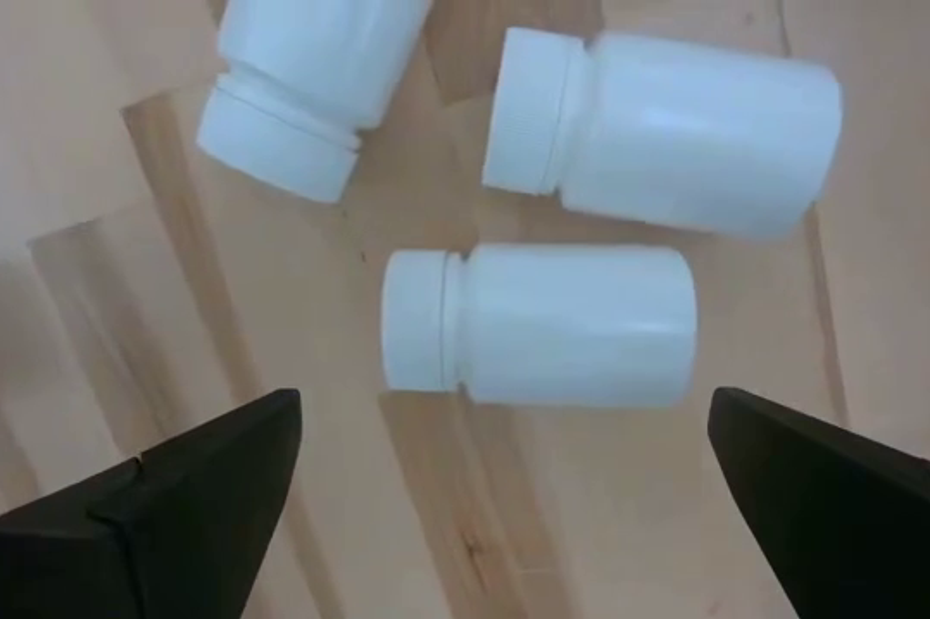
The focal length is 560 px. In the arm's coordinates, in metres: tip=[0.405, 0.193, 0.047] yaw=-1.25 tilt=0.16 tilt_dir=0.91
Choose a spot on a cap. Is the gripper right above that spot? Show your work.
Cap: at (539, 52)
Going straight down, the gripper lands at: (509, 377)
Error right in the image ~ 0.004 m
Error up in the image ~ 0.069 m
Image right, in the arm's axes = (cos(yaw), sin(yaw)) = (cos(-1.25), sin(-1.25)) = (0.315, -0.949)
Image up, in the arm's axes = (-sin(yaw), cos(yaw)) = (0.949, 0.315)
Move = error right * image right + error up * image up = 0.004 * (0.315, -0.949) + 0.069 * (0.949, 0.315) = (0.067, 0.018) m
Goal = tip + move = (0.405, 0.193) + (0.067, 0.018) = (0.472, 0.211) m
Length of the move = sqrt(0.067**2 + 0.018**2) = 0.069 m
Lined up (within 0.02 m)? 0.069 >= 0.02, so no
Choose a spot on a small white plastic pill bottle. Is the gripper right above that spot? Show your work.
Small white plastic pill bottle: at (316, 52)
Going straight down, the gripper lands at: (509, 377)
Error right in the image ~ -0.042 m
Error up in the image ~ 0.070 m
Image right, in the arm's axes = (cos(yaw), sin(yaw)) = (cos(-1.25), sin(-1.25)) = (0.315, -0.949)
Image up, in the arm's axes = (-sin(yaw), cos(yaw)) = (0.949, 0.315)
Move = error right * image right + error up * image up = -0.042 * (0.315, -0.949) + 0.070 * (0.949, 0.315) = (0.053, 0.062) m
Goal = tip + move = (0.405, 0.193) + (0.053, 0.062) = (0.458, 0.255) m
Length of the move = sqrt(0.053**2 + 0.062**2) = 0.082 m
Lined up (within 0.02 m)? 0.082 >= 0.02, so no
